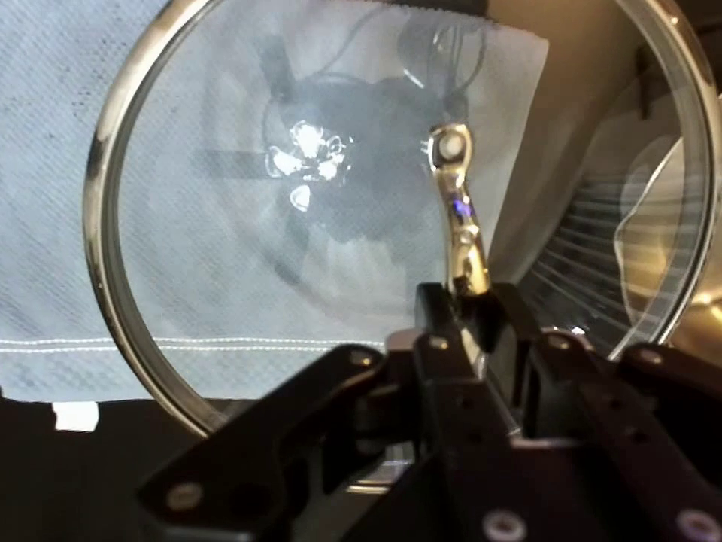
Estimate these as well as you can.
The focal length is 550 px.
How far is pixel (368,46) from me, looking through this camera in cm? Just the number. Answer: 37.0
Is pixel (345,163) less than 90 cm out from the lens? Answer yes or no. Answer: yes
Tell me the distance between the camera and pixel (212,106). (in cm) Just the number. Answer: 38.1
